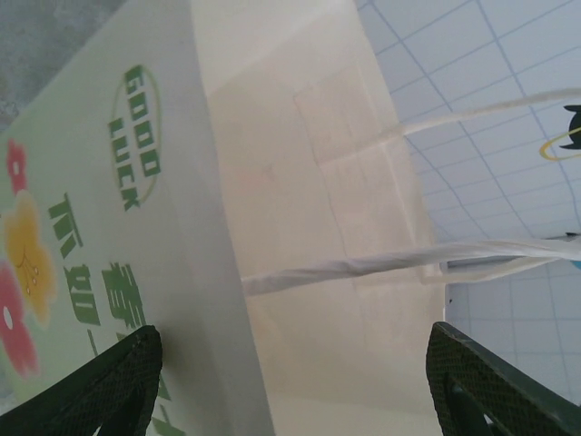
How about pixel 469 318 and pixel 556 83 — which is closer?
pixel 556 83

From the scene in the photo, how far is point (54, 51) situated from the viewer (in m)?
0.316

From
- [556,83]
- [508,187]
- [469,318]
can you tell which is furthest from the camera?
[469,318]

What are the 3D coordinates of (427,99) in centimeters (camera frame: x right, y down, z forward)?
(19.1, -16.6, 49.0)

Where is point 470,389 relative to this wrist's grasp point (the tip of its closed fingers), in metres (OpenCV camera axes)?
(0.036, 0.002, -0.023)

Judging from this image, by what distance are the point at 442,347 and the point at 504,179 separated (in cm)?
64.6

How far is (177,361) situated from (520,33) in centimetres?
47.3

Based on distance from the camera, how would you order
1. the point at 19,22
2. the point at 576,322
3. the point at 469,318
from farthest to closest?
the point at 469,318 → the point at 576,322 → the point at 19,22

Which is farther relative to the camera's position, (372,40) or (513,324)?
(513,324)

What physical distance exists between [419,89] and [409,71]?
0.114 feet

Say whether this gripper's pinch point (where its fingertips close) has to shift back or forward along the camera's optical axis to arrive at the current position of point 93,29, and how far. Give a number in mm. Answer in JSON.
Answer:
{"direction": "forward", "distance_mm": 251}

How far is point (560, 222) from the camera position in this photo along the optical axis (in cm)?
72.0

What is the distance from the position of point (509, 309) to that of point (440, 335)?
87.8cm

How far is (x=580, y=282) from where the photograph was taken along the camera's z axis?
0.739 meters

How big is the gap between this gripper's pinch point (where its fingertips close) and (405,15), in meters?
0.410

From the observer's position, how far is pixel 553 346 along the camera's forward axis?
0.727 m

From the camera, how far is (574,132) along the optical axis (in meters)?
0.502

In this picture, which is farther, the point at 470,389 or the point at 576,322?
the point at 576,322

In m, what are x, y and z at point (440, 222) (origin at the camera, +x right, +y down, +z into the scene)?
(0.339, 0.005, 0.793)

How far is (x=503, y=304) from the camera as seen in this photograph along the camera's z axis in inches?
32.30

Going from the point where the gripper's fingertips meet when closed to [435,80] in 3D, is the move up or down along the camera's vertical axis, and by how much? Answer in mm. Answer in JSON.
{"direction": "up", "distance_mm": 214}

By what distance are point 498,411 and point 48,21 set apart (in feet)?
1.374

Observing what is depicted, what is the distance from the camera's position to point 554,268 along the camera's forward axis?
2.562 feet

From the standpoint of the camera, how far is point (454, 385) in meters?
0.081

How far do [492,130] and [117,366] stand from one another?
58.6 centimetres

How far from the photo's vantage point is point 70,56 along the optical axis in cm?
32.5

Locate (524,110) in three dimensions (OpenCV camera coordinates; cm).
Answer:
(32.2, -15.0, 48.2)
